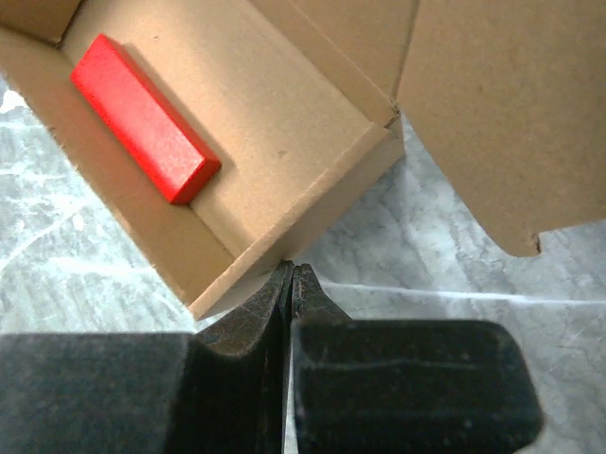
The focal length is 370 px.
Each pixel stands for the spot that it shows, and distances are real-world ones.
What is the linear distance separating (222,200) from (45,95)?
90mm

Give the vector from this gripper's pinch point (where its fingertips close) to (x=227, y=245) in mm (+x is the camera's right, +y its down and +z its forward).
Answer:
(-36, -7, 26)

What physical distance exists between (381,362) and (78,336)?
1.09 inches

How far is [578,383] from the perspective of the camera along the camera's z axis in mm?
137

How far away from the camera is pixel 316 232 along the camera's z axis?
0.471 feet

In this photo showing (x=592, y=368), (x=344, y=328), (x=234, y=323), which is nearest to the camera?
(x=344, y=328)

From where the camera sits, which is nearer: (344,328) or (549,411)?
(344,328)

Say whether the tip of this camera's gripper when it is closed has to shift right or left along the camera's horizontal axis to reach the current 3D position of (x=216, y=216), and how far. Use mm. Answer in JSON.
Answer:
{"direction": "left", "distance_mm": 41}

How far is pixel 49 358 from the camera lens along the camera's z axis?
1.27 inches

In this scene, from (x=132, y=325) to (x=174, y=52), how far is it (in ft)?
0.474

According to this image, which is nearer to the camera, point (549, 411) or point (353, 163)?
point (353, 163)

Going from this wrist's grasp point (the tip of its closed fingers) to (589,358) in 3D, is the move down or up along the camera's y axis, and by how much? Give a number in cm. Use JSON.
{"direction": "down", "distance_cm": 3.3}

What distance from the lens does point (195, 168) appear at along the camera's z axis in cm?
16.3

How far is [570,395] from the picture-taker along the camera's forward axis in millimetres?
138

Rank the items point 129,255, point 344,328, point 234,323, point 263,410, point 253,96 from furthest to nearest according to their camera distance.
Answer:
point 129,255 > point 253,96 > point 234,323 > point 263,410 > point 344,328

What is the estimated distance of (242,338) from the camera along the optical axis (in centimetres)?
7.6

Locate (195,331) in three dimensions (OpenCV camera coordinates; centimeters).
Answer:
(-5.8, 5.4, 18.9)

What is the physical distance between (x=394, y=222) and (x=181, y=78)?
4.84 inches

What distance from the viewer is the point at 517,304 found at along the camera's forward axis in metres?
0.142

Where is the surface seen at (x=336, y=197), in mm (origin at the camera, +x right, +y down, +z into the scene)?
(9, -9, 126)

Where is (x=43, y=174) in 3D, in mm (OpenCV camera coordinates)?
(-156, -29, 216)

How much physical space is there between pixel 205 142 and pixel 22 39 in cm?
11.1

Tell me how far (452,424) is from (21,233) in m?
0.271

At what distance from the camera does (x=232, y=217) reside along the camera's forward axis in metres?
0.174

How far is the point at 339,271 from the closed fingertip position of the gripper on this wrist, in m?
0.021

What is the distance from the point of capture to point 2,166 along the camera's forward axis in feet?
0.742
